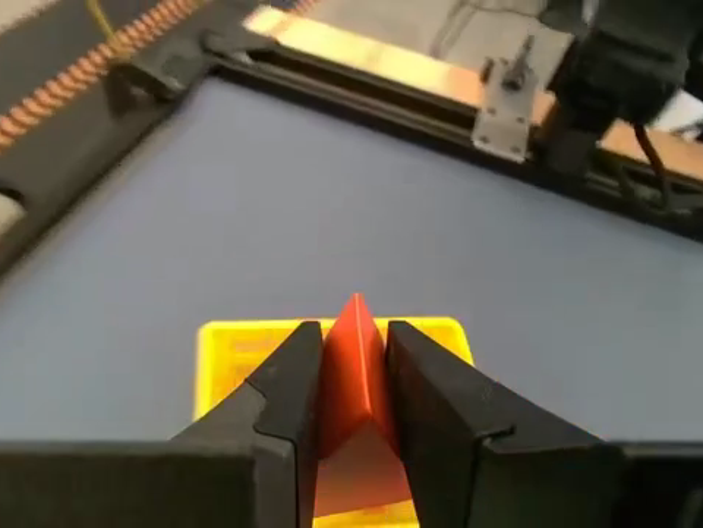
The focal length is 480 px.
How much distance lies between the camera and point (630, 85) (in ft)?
1.285

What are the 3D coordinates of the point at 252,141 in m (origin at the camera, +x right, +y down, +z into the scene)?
(-0.094, -0.116, 0.444)

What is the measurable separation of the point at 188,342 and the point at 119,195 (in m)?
0.151

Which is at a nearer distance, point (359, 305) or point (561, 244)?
point (359, 305)

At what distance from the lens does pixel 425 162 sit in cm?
46.7

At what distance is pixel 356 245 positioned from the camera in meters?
0.388

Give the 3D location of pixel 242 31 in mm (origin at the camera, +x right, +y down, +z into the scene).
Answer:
(-124, -262, 525)

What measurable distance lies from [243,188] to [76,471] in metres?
0.387

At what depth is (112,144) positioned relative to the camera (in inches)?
15.44

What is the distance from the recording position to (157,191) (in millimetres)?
386

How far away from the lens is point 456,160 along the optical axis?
0.477 m

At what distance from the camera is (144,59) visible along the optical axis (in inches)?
17.19

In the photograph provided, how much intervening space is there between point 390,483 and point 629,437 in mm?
301

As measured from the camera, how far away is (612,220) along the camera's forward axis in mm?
461

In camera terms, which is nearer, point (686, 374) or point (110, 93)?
point (686, 374)

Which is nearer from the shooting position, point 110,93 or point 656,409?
point 656,409

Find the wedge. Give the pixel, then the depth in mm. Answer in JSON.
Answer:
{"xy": [349, 365], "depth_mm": 92}

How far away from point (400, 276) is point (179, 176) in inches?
8.14
